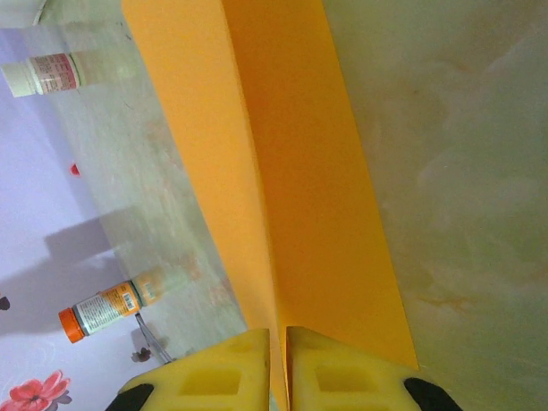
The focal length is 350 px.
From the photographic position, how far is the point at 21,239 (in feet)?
2.045

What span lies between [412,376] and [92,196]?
57.9 centimetres

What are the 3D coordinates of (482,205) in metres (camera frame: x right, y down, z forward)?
(0.036, 0.000, 0.061)

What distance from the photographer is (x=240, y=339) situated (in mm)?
82

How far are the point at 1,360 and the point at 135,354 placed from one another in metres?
0.232

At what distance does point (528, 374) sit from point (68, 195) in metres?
0.744

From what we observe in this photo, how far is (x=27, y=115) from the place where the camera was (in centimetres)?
62.5

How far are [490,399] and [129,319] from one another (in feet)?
2.520

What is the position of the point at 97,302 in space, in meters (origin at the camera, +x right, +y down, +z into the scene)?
(-0.267, 0.147, 0.520)

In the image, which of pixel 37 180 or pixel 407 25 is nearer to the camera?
pixel 407 25

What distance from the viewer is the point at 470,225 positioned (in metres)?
0.064

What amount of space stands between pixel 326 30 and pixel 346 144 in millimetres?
24

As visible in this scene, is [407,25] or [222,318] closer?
[407,25]

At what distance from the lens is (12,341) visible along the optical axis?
0.618m

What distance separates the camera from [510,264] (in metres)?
0.060

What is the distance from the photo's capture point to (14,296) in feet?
2.031

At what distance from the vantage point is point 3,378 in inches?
24.11

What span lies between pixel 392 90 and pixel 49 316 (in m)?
0.771

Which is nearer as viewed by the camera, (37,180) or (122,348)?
(37,180)

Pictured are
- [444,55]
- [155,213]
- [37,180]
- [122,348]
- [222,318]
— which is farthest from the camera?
[122,348]

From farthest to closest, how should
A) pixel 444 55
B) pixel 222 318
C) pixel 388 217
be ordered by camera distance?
pixel 222 318 > pixel 388 217 > pixel 444 55

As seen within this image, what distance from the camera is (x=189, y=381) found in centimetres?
6.6

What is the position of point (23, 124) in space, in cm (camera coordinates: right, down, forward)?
(-45.5, -14.7, 62.3)
